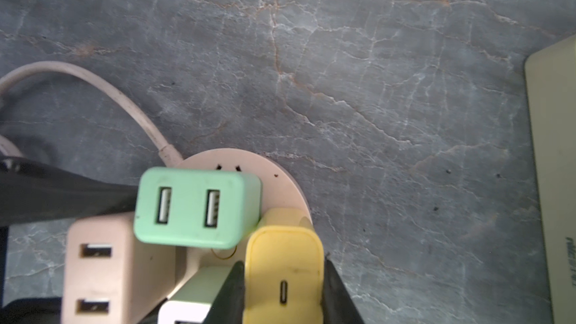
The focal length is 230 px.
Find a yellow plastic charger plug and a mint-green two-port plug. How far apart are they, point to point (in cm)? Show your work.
Yellow plastic charger plug: at (285, 253), depth ≈ 7.9 cm
Mint-green two-port plug: at (198, 208), depth ≈ 8.7 cm
Gap in the image plane ≈ 3.6 cm
Depth gap = 8.7 - 7.9 = 0.8 cm
Total distance = sqrt(gap in the image plane^2 + depth gap^2) = sqrt(3.6^2 + 0.8^2) = 3.7 cm
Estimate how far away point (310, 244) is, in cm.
8.0
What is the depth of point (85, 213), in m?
0.089
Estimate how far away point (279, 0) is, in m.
0.169
